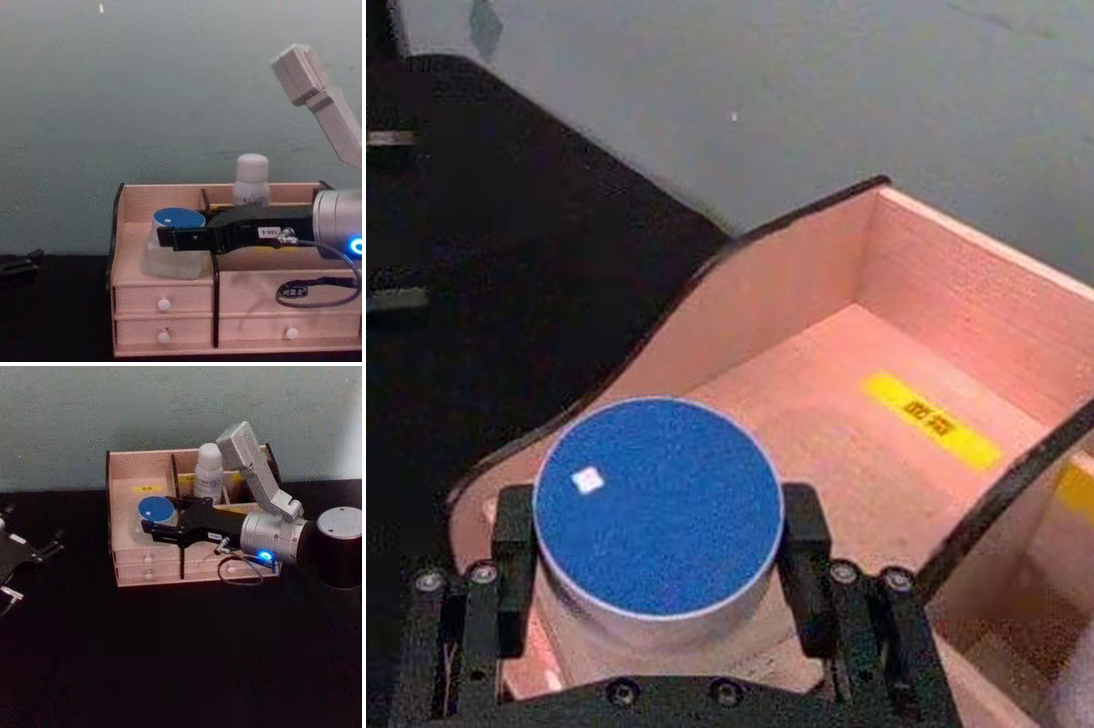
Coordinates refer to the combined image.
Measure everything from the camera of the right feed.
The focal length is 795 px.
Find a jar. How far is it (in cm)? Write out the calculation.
Location: (654, 507)
Edges: (652, 398), (665, 657)
Span in the image = √((665 − 652)² + (657 − 398)²) = 259 px
Physical span ≈ 4.7 cm
Distance from the camera = focal length × physical span / span in the image = 795 × 4.7 / 259 = 14.4 cm
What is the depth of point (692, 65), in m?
0.501
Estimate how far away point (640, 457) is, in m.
0.152
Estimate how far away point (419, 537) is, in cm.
33.2
